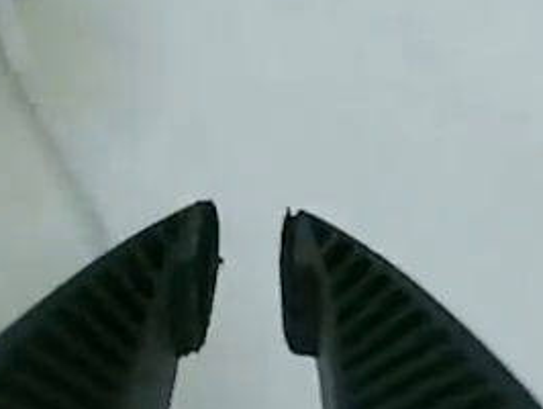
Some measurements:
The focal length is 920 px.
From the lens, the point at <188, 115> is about 173 mm away.
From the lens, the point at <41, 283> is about 183 mm away.
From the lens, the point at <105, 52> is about 167 mm away.
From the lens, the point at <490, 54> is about 172 mm away.
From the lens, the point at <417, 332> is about 111 mm away.
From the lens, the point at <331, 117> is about 175 mm away.
